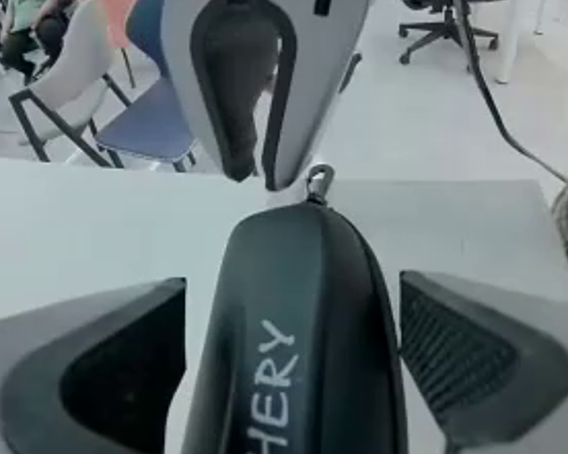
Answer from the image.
**camera to the spot at pixel (410,165) distance pls
1: 116.9 in
2: 54.9 in**
2: 54.9 in

**The spot at pixel (171,187) is how far from the camera?
1: 9.1 in
2: 26.0 in
3: 18.3 in
4: 12.9 in**
1: 9.1 in

**Relative to the spot at pixel (488,352), how far back does the spot at pixel (445,150) sit?
1: 246.4 in
2: 146.5 in
3: 87.1 in
4: 51.8 in**
4: 51.8 in

